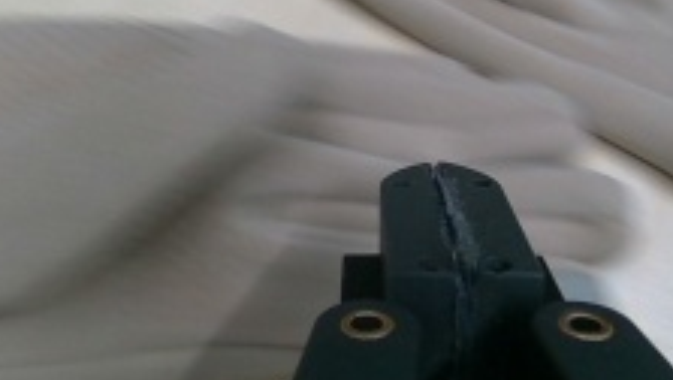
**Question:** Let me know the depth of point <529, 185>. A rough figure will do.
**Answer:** Looks like 6 inches.

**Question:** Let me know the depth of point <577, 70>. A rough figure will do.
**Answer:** Looks like 7 inches.

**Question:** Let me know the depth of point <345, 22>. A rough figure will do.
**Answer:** Looks like 7 inches.

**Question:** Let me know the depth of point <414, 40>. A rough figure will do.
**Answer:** Looks like 7 inches.

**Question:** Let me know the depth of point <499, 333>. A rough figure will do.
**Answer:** Looks like 3 inches.

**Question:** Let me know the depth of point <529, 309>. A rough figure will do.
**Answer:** Looks like 3 inches.

